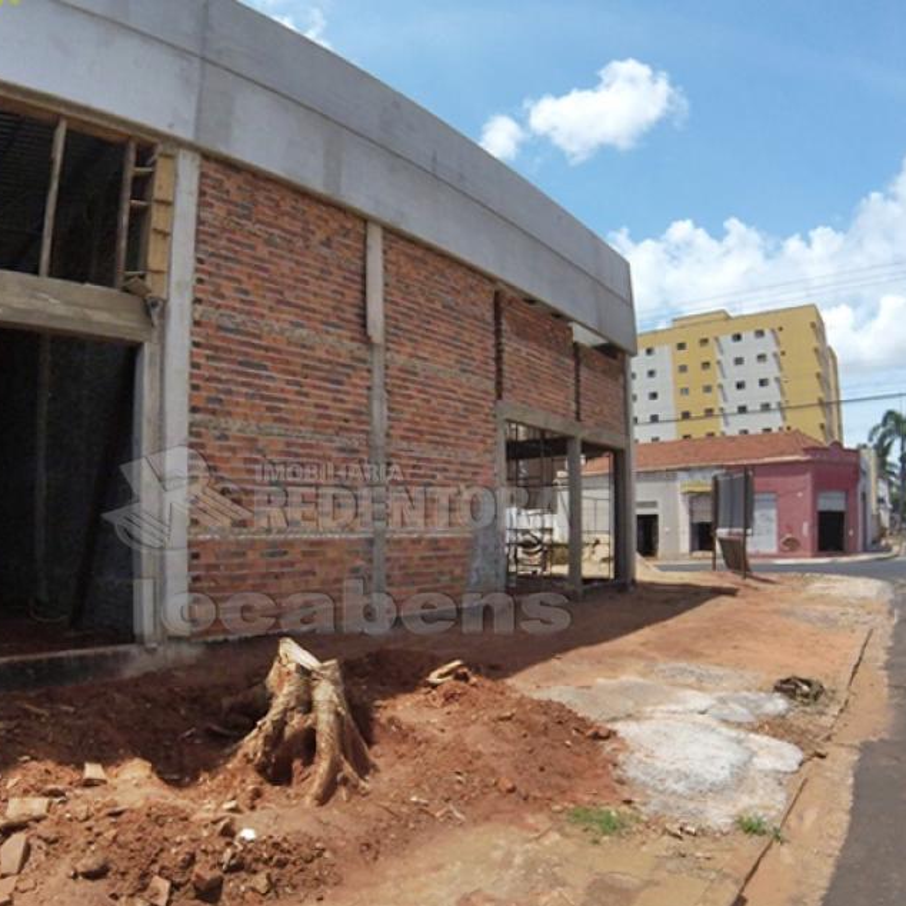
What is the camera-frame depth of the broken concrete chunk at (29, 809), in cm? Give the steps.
Edges: (5, 810), (49, 807)
True size parallel to the image plane ≈ 21.8 cm
Size in the image = √((49 − 5)² + (810 − 807)²) = 44 px
Focal length ≈ 760 px
Distance = focal length × true size ÷ size in the image = 760 × 21.8 ÷ 44 = 376.5 cm
